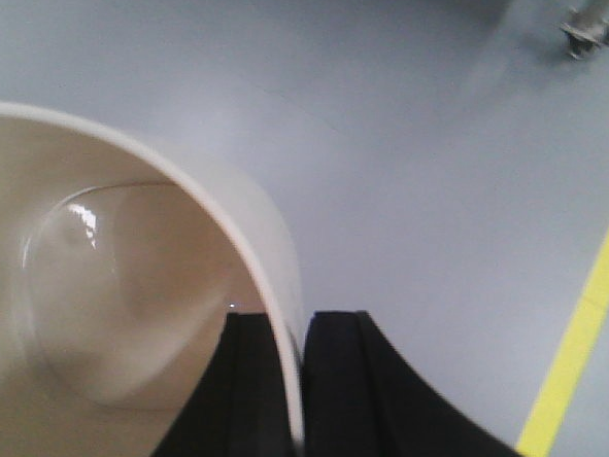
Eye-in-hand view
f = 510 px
As for the spot at pixel (478,231) and the white bin near (123,290), the farther away is the spot at pixel (478,231).
The distance from the camera to the spot at pixel (85,58) is 52.4 inches.
The depth of the spot at pixel (67,235) is 8.0 inches.
Ranking the spot at pixel (598,85) and the spot at pixel (35,446) by depth, the farther comes out as the spot at pixel (598,85).
The white bin near (123,290) and the spot at pixel (67,235) sit about 1.3 inches from each other.
